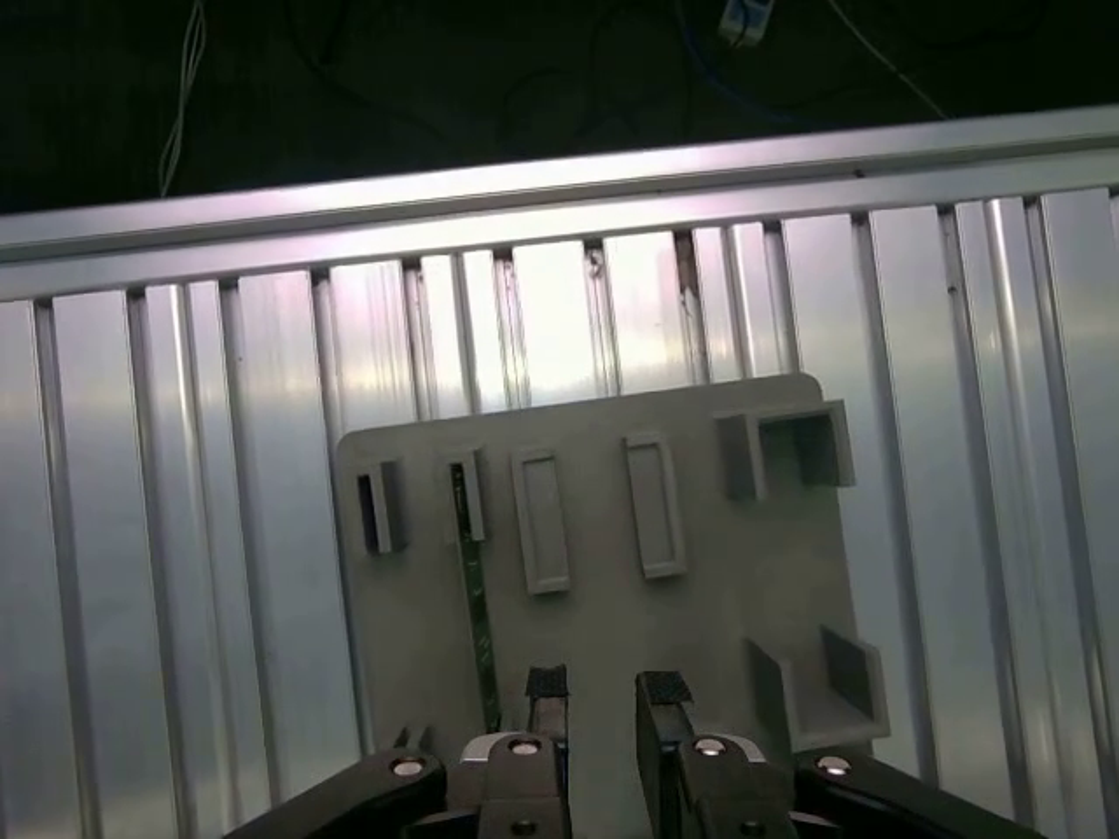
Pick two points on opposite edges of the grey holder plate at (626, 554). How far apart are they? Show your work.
Physical size ≈ 20.5 cm
Edges: (359, 651), (847, 587)
Apparent size = √((847 - 359)² + (651 - 587)²) = 492 px
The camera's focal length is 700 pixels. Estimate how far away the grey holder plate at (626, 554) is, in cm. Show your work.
Distance from the camera = focal length × physical size / apparent size = 700 × 20.5 / 492 = 29.2 cm
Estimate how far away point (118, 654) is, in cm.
29.0
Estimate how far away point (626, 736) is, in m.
0.286
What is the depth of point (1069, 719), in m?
0.298
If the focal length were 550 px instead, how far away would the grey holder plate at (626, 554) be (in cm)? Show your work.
Distance from the camera = focal length × physical size / apparent size = 550 × 20.5 / 492 = 22.9 cm
